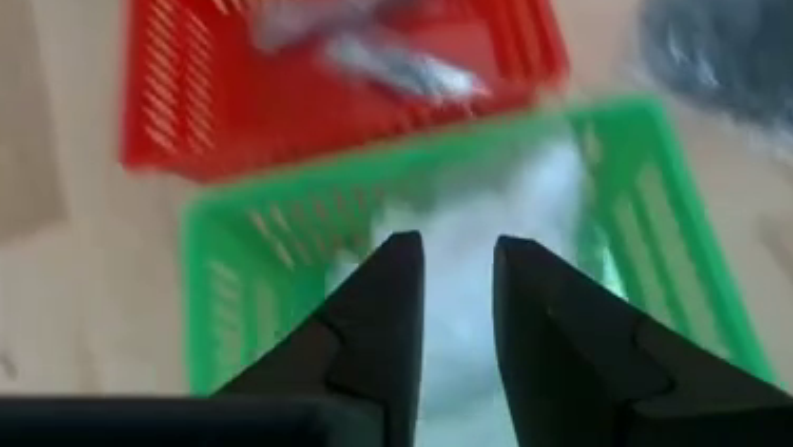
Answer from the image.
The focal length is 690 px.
1. what sideways move puts the gripper in line with the dark grey disc near (775, 45)? Use a full sentence.
For the fingers to line up with the dark grey disc near (775, 45), the hand should shift 13.5 cm to the right.
2. Suppose you drive the end effector forward by 7 cm. Would you still come up short of the dark grey disc near (775, 45)? (Y/N)
Y.
